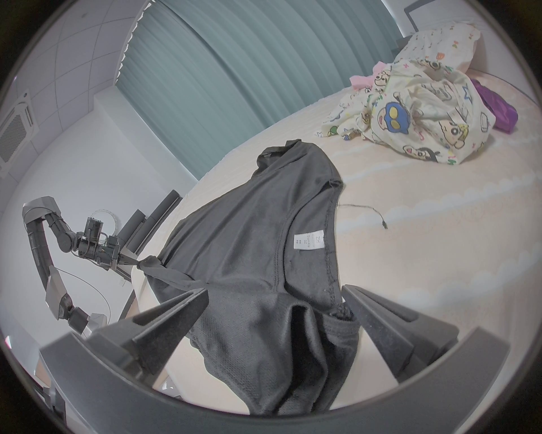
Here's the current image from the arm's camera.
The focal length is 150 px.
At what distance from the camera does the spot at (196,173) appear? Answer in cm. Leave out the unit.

239.7

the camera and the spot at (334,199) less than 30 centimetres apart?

yes

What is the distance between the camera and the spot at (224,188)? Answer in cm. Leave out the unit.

49.8

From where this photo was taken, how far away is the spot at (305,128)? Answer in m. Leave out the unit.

0.470

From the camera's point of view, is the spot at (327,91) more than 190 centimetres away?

no

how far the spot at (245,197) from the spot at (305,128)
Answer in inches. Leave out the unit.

14.6

